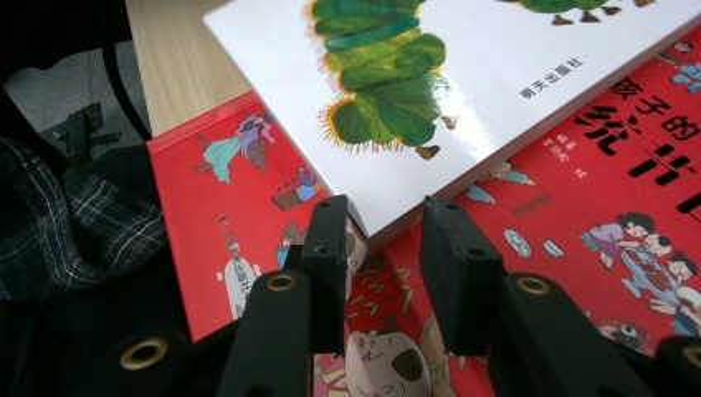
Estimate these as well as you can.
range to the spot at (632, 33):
114 mm.
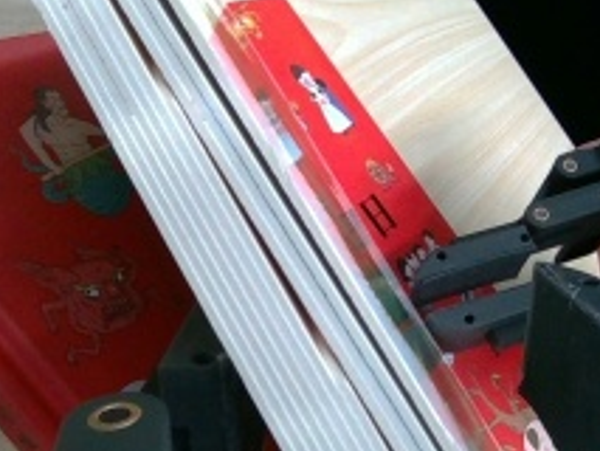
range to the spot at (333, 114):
228 mm.
